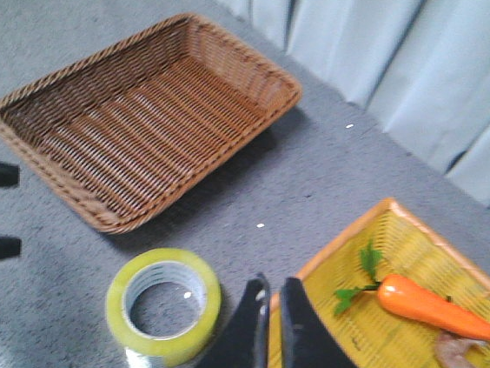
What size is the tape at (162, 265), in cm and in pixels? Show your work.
Actual size ≈ 11.1 cm
Opposite edges: (141, 354), (185, 250)
Apparent size = √((185 − 141)² + (354 − 250)²) = 113 px
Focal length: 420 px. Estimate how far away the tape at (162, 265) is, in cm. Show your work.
Depth = focal length × actual size / apparent size = 420 × 11.1 / 113 = 41.3 cm
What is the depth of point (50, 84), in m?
0.536
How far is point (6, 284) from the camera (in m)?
0.452
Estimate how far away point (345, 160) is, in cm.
63.5
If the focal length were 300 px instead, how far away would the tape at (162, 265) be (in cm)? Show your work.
Depth = focal length × actual size / apparent size = 300 × 11.1 / 113 = 29.5 cm
